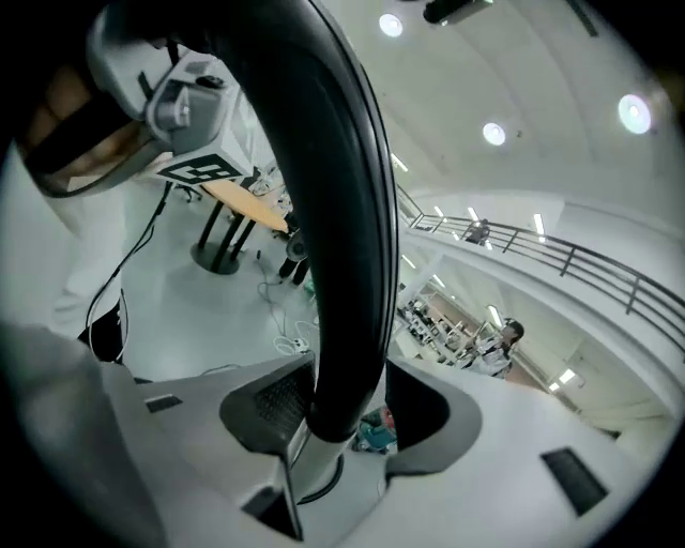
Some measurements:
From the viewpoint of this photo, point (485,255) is 273 cm away.
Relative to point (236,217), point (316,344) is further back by 46 cm.
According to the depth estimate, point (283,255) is 315 cm from the camera.
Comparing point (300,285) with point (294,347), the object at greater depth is point (300,285).
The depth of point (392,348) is 332 cm.
